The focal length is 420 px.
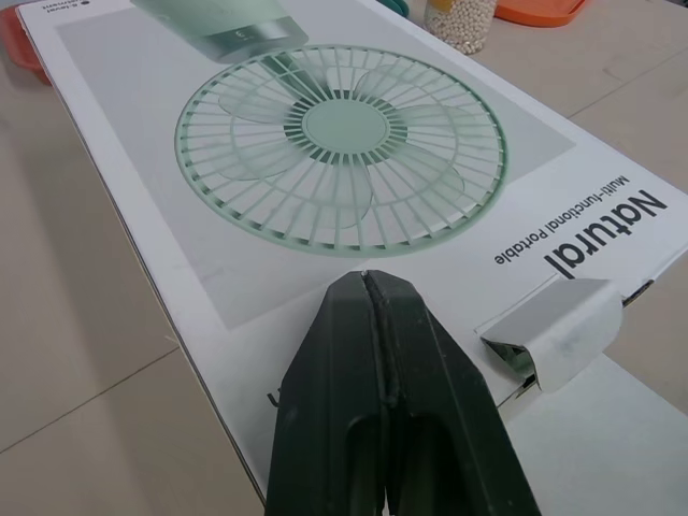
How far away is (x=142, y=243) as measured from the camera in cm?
11.0

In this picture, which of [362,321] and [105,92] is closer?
[362,321]

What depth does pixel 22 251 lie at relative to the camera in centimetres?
22.9

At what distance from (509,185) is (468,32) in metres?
0.290

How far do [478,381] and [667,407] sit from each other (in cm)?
17.2

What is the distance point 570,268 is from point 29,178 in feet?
0.993

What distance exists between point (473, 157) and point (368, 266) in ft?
0.193

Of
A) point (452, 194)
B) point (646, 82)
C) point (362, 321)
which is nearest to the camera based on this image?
point (362, 321)

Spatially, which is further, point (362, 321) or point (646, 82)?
point (646, 82)

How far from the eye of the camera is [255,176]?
12.8 centimetres

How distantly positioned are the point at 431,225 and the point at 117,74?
0.420 ft

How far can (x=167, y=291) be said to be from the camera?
0.102m

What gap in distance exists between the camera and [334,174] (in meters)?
0.131

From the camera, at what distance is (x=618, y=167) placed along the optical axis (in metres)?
0.141

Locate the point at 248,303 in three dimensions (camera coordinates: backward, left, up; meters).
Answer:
(-0.102, 0.023, -0.011)

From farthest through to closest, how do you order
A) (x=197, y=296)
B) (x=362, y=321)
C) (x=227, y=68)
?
(x=227, y=68)
(x=197, y=296)
(x=362, y=321)

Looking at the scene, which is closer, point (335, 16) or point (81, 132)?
point (81, 132)

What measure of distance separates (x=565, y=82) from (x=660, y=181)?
0.901 ft

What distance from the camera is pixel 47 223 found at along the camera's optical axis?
0.792 feet

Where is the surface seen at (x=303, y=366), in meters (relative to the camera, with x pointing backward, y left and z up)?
(-0.069, 0.006, -0.017)

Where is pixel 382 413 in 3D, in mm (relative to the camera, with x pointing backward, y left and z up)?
(-59, -5, -21)

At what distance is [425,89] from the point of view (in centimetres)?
16.4

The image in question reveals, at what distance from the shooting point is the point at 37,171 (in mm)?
268
